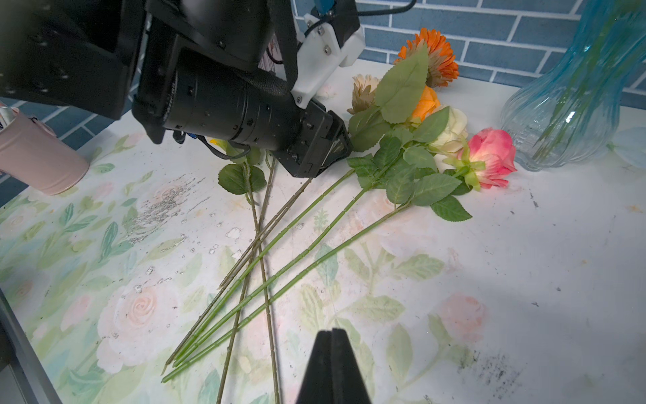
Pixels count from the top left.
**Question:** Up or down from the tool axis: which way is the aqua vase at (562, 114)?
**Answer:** up

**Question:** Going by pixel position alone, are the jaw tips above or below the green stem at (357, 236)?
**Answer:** below

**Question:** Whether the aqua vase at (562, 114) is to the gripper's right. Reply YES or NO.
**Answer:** YES

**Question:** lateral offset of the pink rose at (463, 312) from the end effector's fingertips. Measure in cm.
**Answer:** 14.6 cm to the right

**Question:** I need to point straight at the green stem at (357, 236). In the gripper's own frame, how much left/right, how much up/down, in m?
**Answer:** 0.040 m to the right and 0.078 m down

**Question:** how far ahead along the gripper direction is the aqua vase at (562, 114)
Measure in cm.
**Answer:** ~21.2 cm

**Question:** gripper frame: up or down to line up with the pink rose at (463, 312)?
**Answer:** down

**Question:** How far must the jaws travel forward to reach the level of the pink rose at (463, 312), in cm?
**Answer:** ~11.2 cm

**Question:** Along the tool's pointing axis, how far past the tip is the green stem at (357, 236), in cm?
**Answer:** ~19.5 cm

